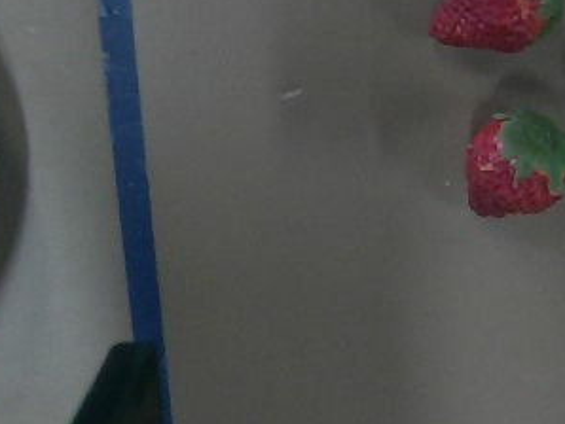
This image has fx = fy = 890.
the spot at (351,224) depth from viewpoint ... 11.2 inches.
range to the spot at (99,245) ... 11.2 inches.
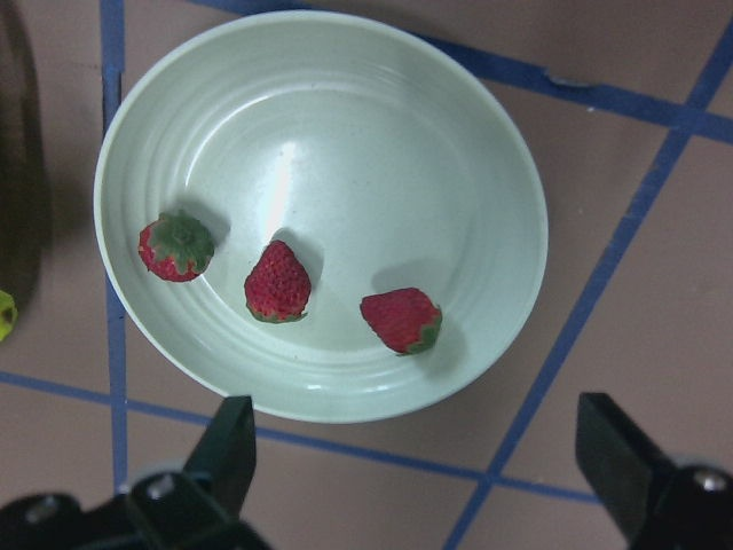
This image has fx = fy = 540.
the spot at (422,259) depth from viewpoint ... 10.0 inches.
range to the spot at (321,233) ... 9.9 inches.
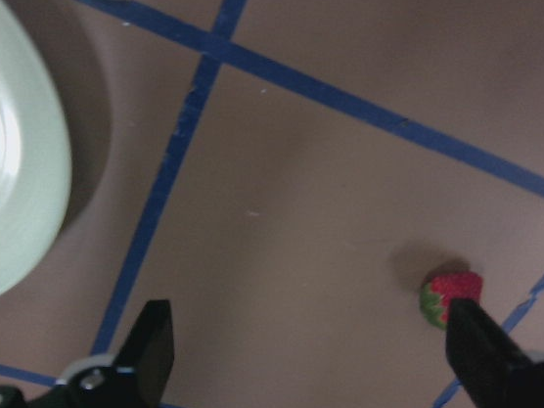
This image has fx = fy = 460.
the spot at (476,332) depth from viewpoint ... 4.8 inches.
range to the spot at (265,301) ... 10.9 inches.
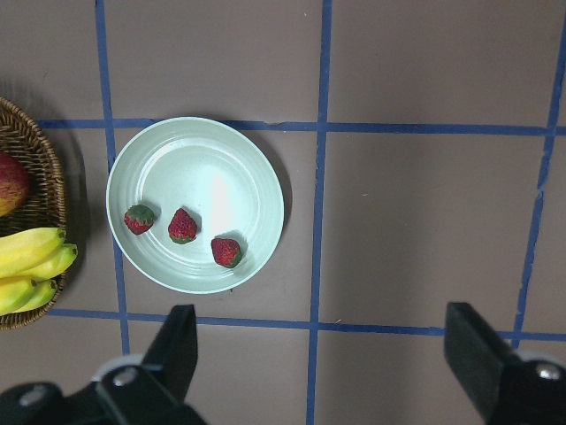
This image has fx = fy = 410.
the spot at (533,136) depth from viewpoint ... 17.0 inches.
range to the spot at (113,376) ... 3.8 inches.
